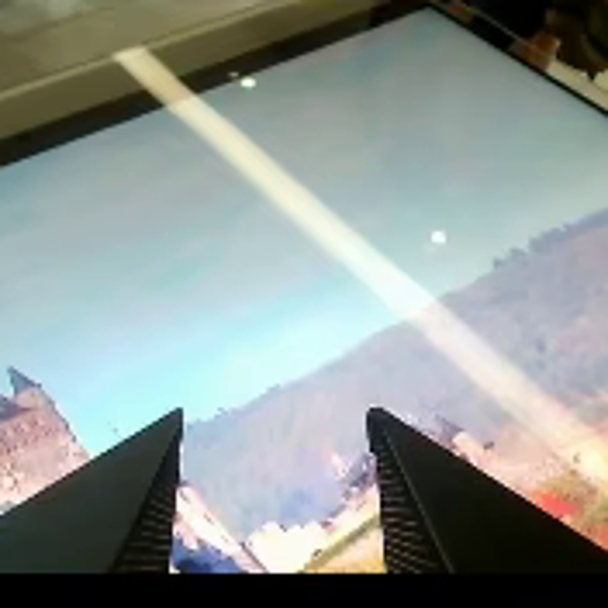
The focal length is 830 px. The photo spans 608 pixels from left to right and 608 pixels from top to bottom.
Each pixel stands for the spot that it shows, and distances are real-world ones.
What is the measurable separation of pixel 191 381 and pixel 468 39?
642 millimetres

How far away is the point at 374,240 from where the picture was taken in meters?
0.791

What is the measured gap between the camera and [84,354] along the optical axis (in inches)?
26.22

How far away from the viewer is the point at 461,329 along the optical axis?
2.370ft

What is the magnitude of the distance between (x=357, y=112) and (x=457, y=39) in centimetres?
22.2

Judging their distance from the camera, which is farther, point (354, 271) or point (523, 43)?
point (523, 43)

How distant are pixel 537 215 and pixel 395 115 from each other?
203mm

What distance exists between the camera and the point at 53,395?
2.085 ft

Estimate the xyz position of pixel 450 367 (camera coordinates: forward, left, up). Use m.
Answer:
(0.693, -0.121, -0.053)

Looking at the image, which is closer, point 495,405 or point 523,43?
point 495,405

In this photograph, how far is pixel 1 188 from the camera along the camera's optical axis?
0.794m

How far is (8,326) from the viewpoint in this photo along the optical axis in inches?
26.71

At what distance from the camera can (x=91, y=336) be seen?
67.9cm

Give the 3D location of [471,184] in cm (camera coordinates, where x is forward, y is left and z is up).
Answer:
(86.2, -17.1, 12.2)

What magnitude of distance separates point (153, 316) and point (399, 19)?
59.8 cm

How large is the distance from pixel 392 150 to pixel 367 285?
0.679ft

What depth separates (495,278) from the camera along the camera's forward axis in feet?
2.526

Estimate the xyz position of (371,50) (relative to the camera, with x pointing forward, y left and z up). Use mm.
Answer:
(1029, -83, 314)

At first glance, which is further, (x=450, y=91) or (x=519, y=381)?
(x=450, y=91)

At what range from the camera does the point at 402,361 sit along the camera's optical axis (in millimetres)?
693

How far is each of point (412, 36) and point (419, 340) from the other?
1.674 ft
